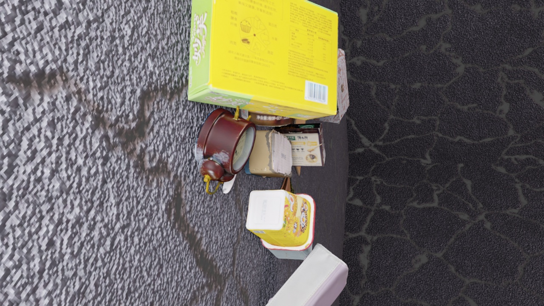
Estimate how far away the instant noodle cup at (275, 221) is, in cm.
76.2
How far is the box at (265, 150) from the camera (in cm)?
77.9
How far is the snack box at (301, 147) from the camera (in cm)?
92.3
